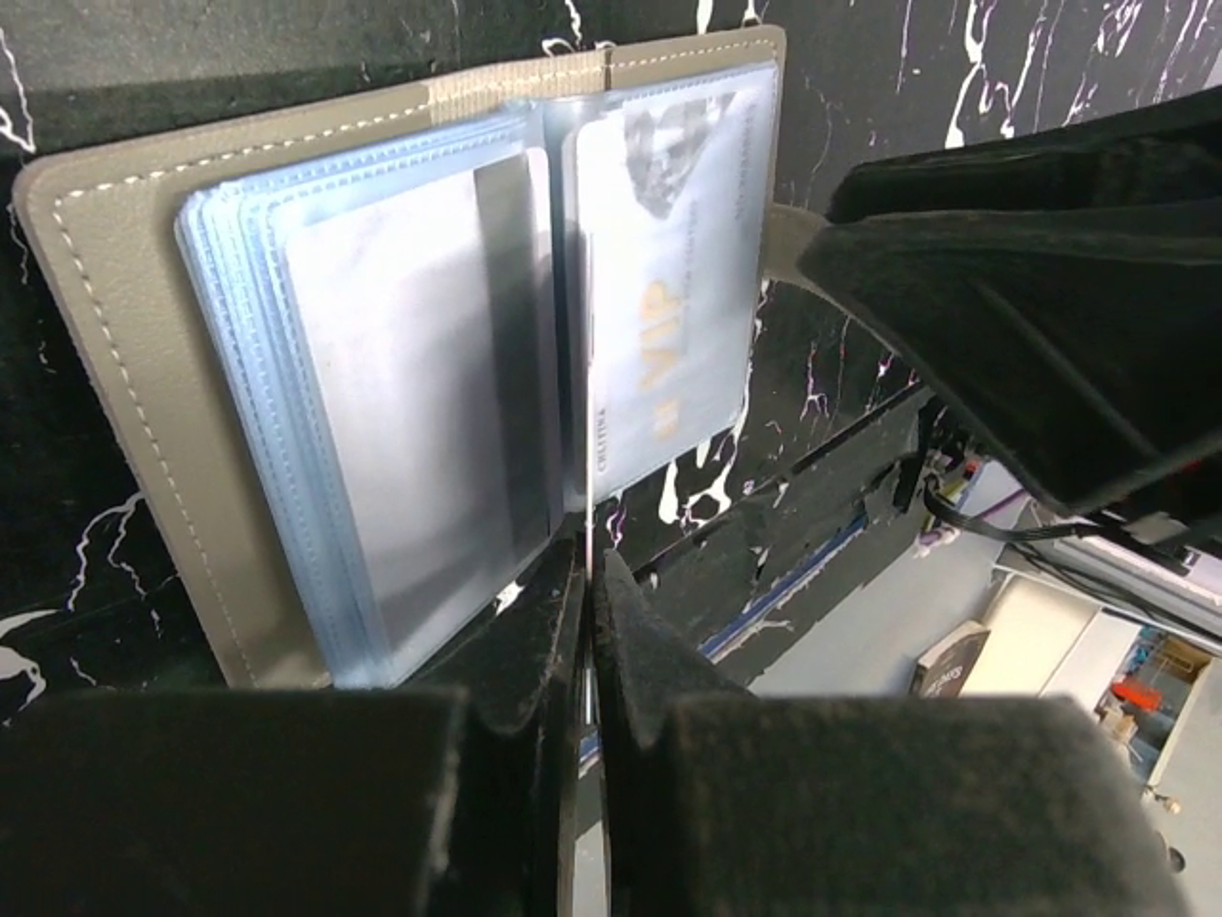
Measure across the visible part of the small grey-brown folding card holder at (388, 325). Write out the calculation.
True size ≈ 9.6 cm
Edges: (393, 88), (497, 591)
Size in the image = √((497 - 393)² + (591 - 88)²) = 514 px
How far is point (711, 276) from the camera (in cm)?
17.7
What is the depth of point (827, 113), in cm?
20.4
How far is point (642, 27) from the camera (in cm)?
14.7
